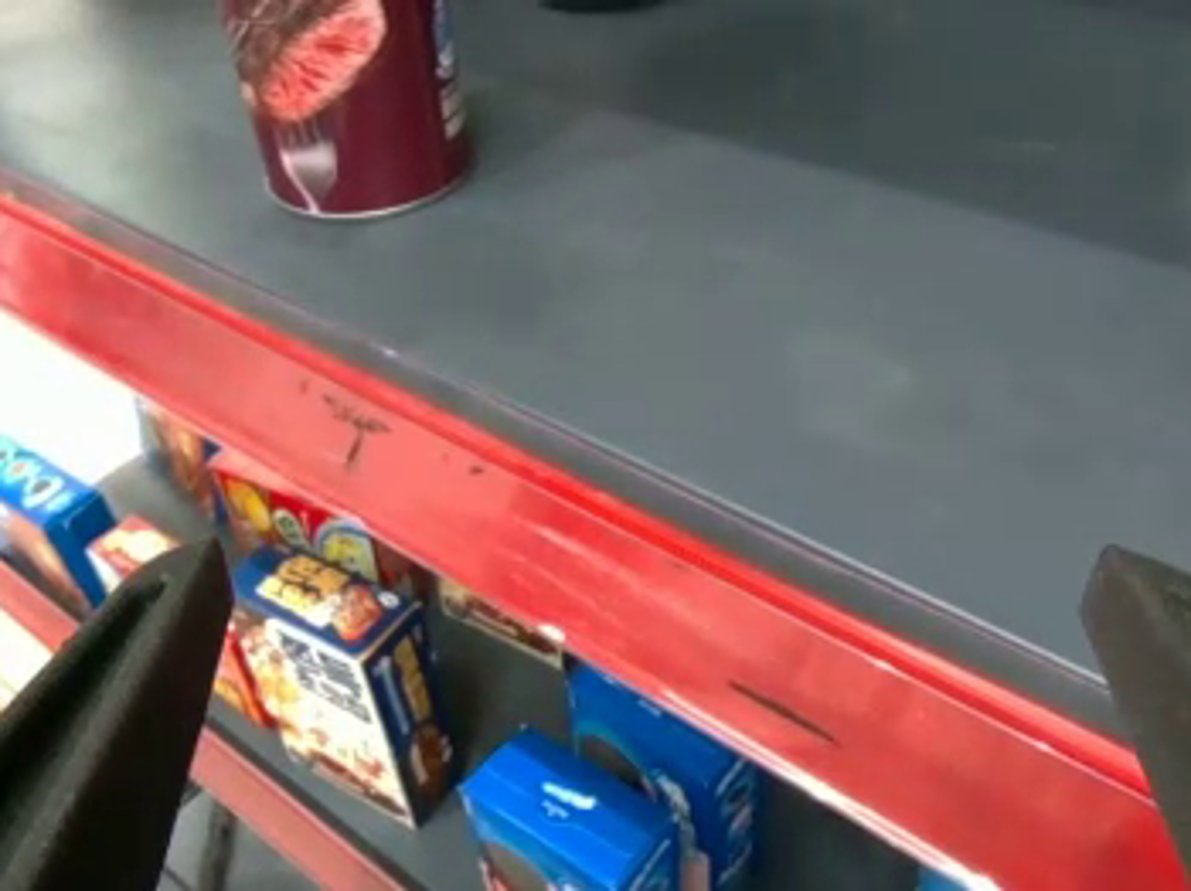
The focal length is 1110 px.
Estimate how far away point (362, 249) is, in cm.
33.8
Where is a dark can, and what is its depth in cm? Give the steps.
Pixel: (345, 62)
Edges: (250, 108), (464, 108)
Size in the image = 464 - 250 = 214 px
Actual size ≈ 6.5 cm
Depth = focal length × actual size / size in the image = 1110 × 6.5 / 214 = 33.7 cm
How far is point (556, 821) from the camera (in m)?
0.505
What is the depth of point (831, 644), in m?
0.228
